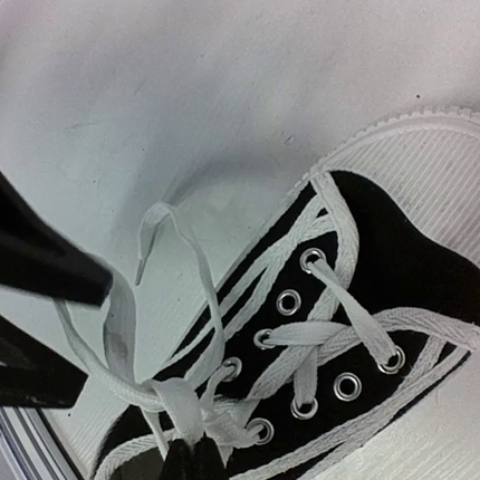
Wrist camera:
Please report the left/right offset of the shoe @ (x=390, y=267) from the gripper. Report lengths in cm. 5.7 cm right.
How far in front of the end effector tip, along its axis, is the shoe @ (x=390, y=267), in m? 0.033 m.
